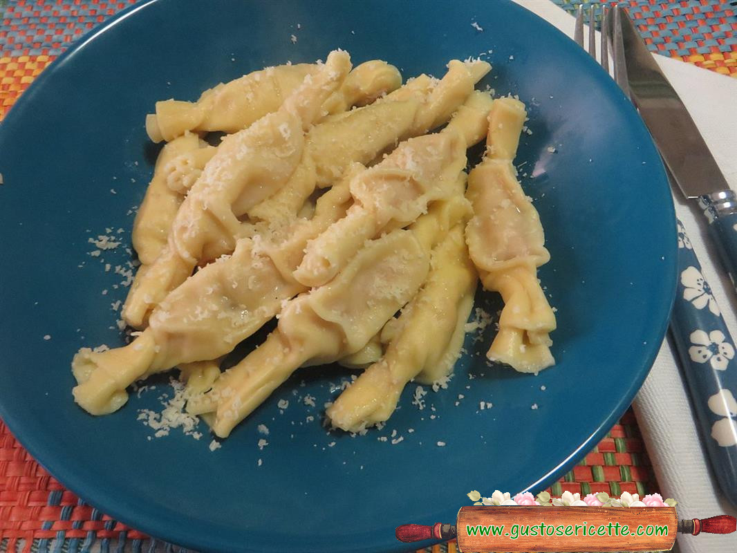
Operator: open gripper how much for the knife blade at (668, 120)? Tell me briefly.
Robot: 2 cm
